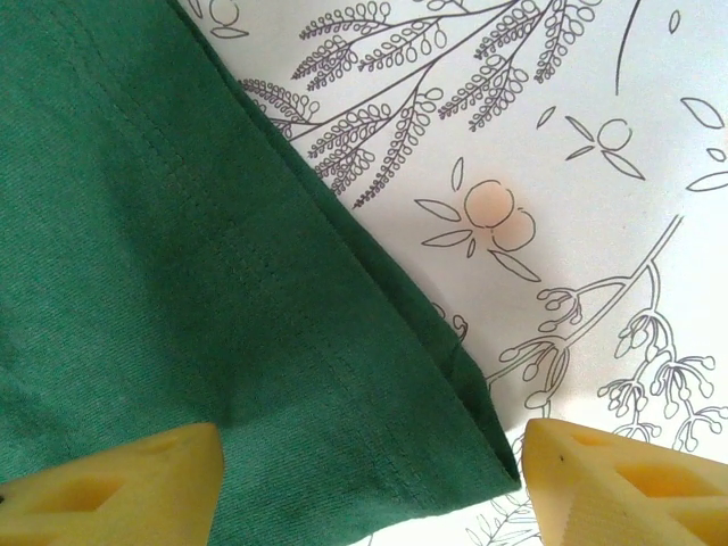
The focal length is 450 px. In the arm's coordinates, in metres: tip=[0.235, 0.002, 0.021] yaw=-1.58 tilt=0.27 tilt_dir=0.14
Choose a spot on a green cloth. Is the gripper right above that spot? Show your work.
Green cloth: pixel (188, 279)
Going straight down, the gripper lands at: (373, 441)
Gap right in the picture ≈ -0.038 m
Gap up in the picture ≈ 0.035 m
Picture right, in the arm's axes = (cos(yaw), sin(yaw)) = (cos(-1.58), sin(-1.58)) = (-0.009, -1.000)
Picture up, in the arm's axes = (-sin(yaw), cos(yaw)) = (1.000, -0.009)
Move = gap right × picture right + gap up × picture up = -0.038 × (-0.009, -1.000) + 0.035 × (1.000, -0.009) = (0.035, 0.038) m
New position = tip + move = (0.235, 0.002) + (0.035, 0.038) = (0.270, 0.040) m
Length of the move = √(0.035² + 0.038²) = 0.052 m
Lined up (within 0.02 m)? 0.052 ≥ 0.02, so no
